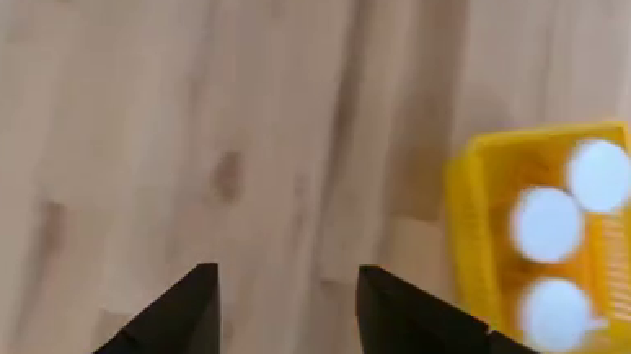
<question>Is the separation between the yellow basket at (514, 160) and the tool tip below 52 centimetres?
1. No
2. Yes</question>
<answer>2.</answer>
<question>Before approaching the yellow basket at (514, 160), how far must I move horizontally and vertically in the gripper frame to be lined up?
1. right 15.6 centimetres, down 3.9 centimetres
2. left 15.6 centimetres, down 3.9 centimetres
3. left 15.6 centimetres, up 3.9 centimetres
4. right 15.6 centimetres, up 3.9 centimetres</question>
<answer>1.</answer>
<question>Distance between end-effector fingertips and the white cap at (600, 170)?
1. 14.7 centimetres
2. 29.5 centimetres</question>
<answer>2.</answer>
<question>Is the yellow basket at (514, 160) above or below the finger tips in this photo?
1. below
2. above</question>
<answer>2.</answer>
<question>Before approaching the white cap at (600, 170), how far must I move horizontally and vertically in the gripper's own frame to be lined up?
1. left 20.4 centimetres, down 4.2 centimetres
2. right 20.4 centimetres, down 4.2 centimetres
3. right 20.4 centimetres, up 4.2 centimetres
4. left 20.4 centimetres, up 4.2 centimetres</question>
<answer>2.</answer>
